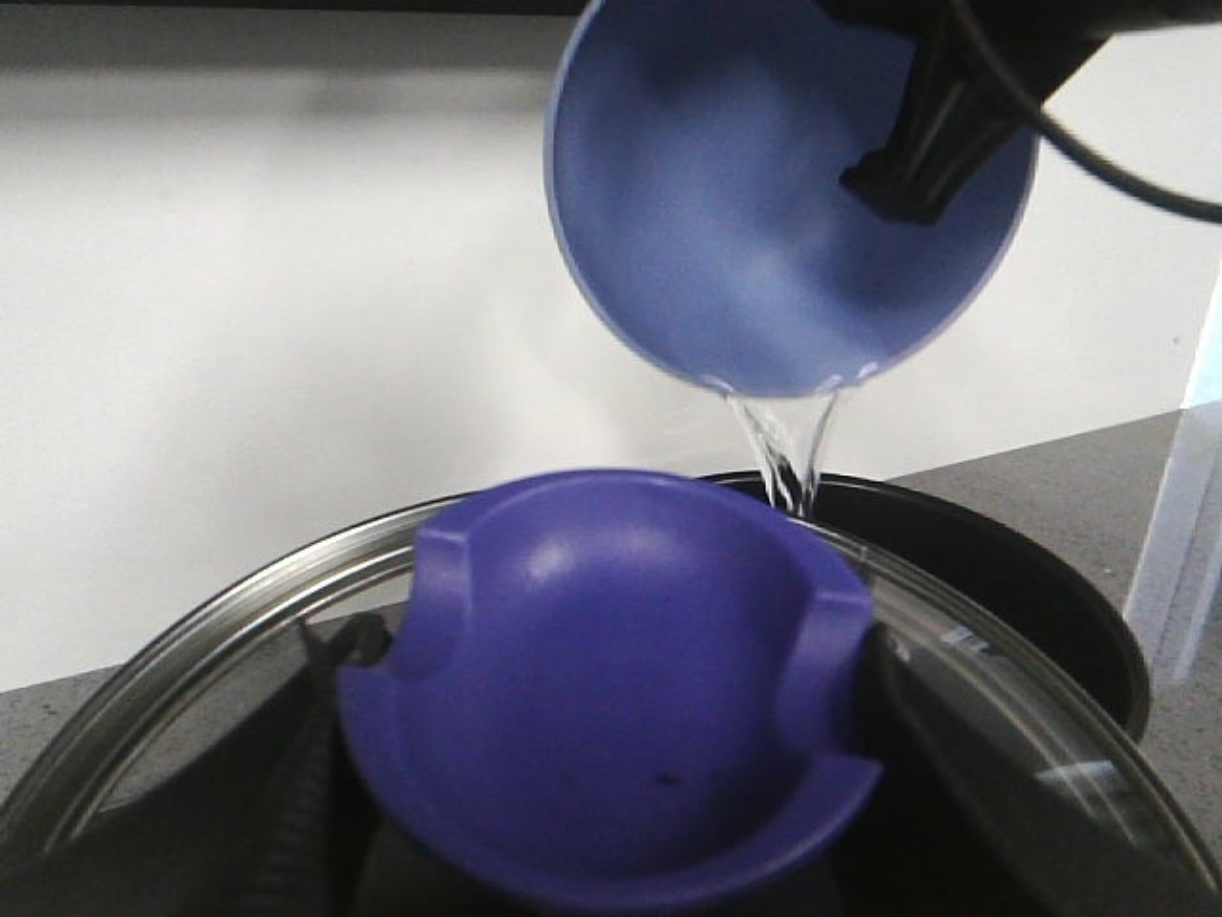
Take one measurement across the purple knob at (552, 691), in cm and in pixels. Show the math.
Real span: about 5.6 cm
Edge pixels: (338, 691), (850, 691)
Span in the image = 850 - 338 = 512 px
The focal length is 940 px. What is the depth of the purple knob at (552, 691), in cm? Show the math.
Distance = focal length * real span / span in the image = 940 * 5.6 / 512 = 10.3 cm
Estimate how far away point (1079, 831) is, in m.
0.08
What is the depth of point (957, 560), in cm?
34.8
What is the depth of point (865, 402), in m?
0.62
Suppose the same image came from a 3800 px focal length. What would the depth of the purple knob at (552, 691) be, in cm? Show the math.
Distance = focal length * real span / span in the image = 3800 * 5.6 / 512 = 41.6 cm
